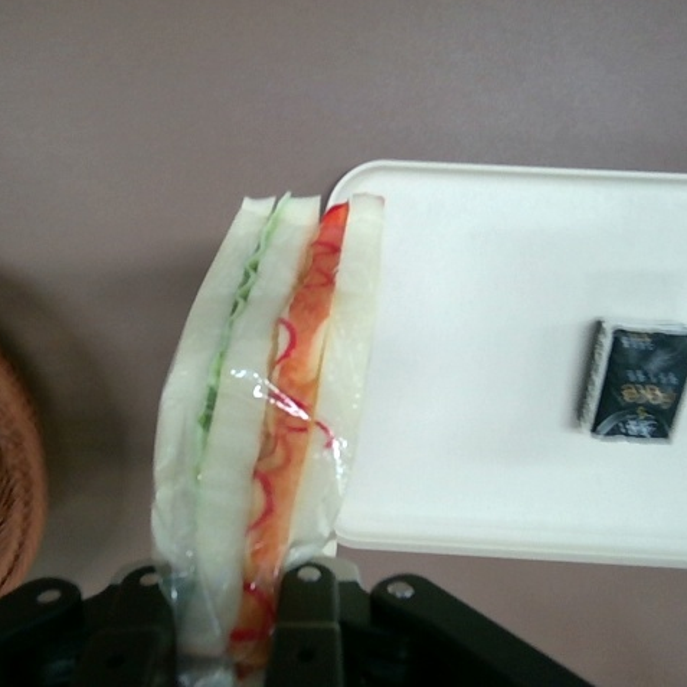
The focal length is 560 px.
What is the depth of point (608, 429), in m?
0.359
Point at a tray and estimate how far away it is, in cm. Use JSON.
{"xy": [506, 258], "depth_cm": 35.2}
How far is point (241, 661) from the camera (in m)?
0.114
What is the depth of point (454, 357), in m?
0.373
